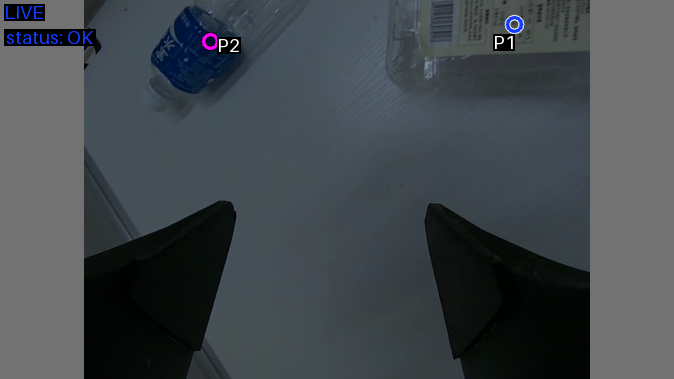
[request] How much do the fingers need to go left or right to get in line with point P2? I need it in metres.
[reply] Maybe 0.120 metres to the left.
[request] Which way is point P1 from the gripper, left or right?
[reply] Right for point P1.
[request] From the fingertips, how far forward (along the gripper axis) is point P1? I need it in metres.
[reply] 0.140 metres more.
